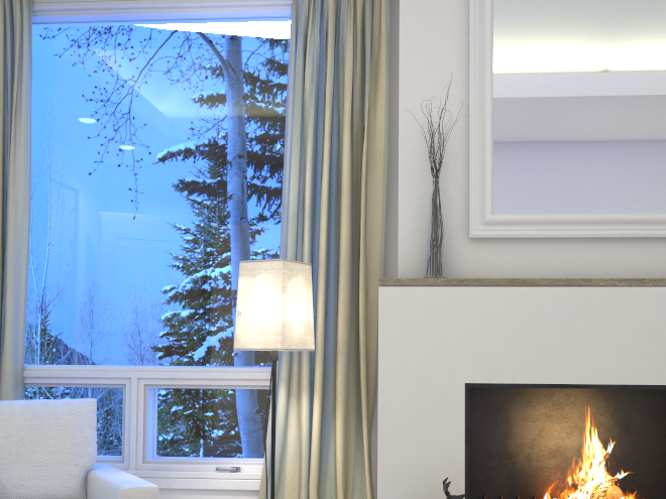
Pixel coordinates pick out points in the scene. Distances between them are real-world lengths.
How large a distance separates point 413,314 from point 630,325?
72cm

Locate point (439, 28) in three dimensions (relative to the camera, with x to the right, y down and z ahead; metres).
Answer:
(0.38, -0.78, 3.22)

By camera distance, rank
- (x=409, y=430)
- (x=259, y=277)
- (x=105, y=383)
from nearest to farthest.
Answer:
(x=409, y=430) → (x=259, y=277) → (x=105, y=383)

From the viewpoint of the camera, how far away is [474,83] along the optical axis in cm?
315

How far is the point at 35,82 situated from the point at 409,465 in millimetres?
2274

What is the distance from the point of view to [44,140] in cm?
383

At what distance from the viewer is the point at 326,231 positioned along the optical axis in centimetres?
347

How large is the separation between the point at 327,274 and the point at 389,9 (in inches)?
42.3

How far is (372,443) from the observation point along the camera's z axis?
3.45 metres

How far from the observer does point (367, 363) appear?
3.42m

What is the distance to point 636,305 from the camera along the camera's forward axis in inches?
115

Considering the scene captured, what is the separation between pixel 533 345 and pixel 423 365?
37 cm

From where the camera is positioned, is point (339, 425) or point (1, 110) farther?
point (1, 110)

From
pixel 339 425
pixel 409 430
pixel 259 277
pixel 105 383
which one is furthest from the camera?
pixel 105 383

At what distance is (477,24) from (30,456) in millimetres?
2151

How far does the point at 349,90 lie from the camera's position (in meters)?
3.52

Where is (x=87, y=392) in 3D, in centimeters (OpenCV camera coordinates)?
(-100, 58, 362)

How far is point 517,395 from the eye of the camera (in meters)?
3.38

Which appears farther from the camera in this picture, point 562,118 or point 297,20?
point 297,20

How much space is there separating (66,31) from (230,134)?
2.78 feet

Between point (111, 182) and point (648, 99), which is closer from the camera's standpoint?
point (648, 99)

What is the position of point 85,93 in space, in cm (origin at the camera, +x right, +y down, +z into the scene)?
(-104, -66, 384)

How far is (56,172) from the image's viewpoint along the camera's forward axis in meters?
3.81
